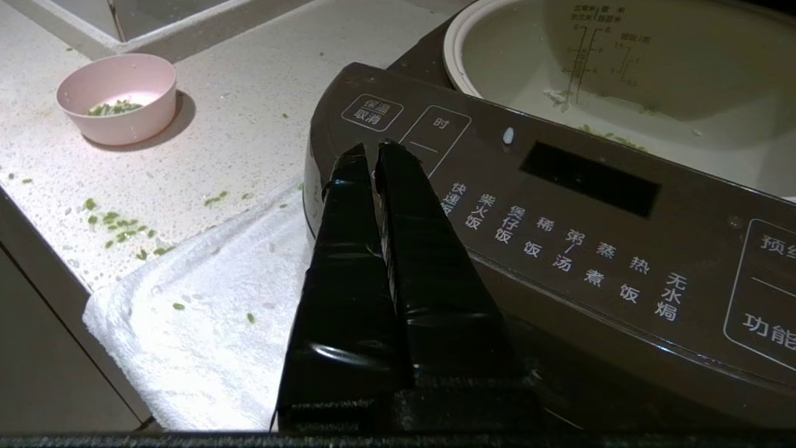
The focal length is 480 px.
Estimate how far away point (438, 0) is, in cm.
71.7
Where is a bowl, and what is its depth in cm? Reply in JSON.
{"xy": [131, 76], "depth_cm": 54.6}
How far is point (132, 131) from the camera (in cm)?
48.0
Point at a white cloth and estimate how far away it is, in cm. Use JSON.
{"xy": [198, 357], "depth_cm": 32.3}
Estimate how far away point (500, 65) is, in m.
0.36
